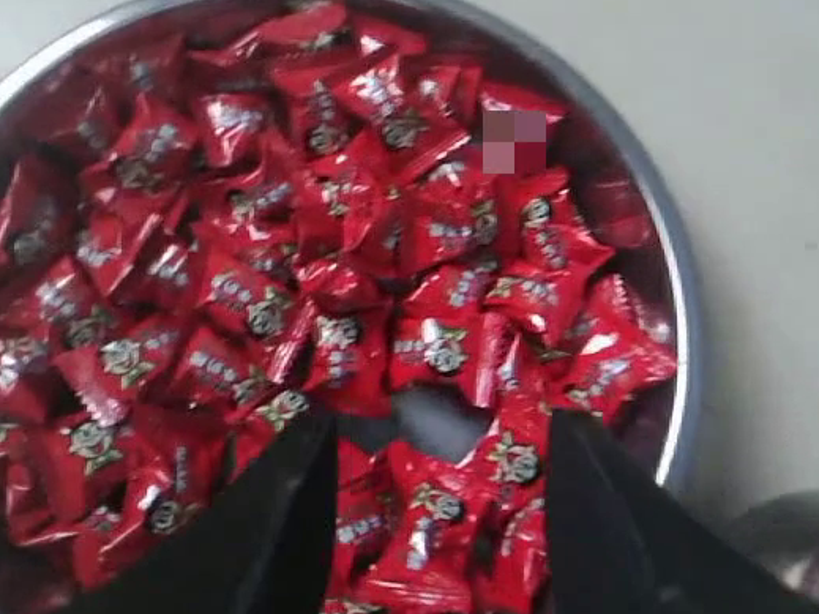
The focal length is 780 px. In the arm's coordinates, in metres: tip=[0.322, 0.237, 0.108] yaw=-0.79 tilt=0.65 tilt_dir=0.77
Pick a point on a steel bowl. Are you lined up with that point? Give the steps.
Steel bowl: at (597, 144)
Where the gripper would land if lowered vertically: (434, 477)
Error right in the picture ~ 0.050 m
Error up in the picture ~ 0.105 m
Picture right, in the arm's axes = (cos(yaw), sin(yaw)) = (cos(-0.79), sin(-0.79)) = (0.704, -0.710)
Picture up, in the arm's axes = (-sin(yaw), cos(yaw)) = (0.710, 0.704)
Move = error right * picture right + error up * picture up = 0.050 * (0.704, -0.710) + 0.105 * (0.710, 0.704) = (0.110, 0.038) m
Target = tip + move = (0.322, 0.237) + (0.110, 0.038) = (0.432, 0.275) m
Length of the move = sqrt(0.110**2 + 0.038**2) = 0.116 m
Lined up (within 0.02 m)? 0.116 >= 0.02, so no
